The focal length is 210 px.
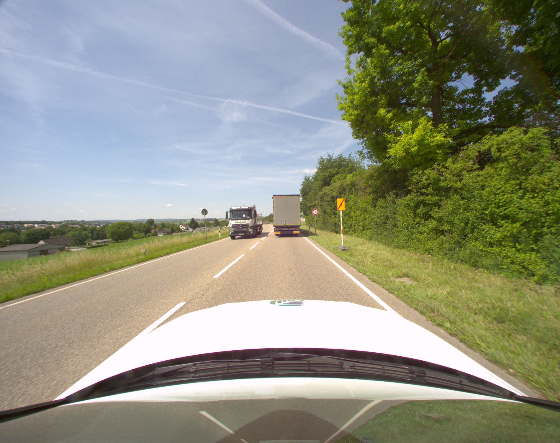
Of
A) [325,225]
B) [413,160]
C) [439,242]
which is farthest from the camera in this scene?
[325,225]

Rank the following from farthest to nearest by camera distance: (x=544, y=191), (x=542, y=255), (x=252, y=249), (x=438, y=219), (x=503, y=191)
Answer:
(x=252, y=249) > (x=438, y=219) > (x=503, y=191) > (x=544, y=191) > (x=542, y=255)

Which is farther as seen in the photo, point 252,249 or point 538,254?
point 252,249

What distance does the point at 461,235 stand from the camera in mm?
6610

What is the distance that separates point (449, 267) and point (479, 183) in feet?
10.6

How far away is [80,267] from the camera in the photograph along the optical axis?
905 centimetres

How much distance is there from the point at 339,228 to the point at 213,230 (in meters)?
16.3

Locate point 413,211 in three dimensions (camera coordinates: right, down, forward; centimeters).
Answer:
(567, -40, 919)

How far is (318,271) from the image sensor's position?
6275 millimetres

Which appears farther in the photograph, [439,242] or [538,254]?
[439,242]

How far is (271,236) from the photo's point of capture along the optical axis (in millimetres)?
21028

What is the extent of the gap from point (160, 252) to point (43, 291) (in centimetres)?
789

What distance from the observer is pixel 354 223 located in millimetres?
16307

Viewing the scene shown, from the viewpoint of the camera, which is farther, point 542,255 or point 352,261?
point 352,261

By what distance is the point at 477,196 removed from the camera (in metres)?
6.37

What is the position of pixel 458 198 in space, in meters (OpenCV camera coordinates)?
(5.77, -0.70, 6.92)

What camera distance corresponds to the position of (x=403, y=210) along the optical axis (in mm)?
9567

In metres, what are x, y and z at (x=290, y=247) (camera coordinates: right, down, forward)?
(0.38, 1.54, 12.05)

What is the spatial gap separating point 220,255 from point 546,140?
11661mm

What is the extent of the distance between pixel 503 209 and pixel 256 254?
330 inches

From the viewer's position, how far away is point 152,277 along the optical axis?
647cm

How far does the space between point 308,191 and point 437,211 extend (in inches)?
1686

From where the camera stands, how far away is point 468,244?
6.28 meters
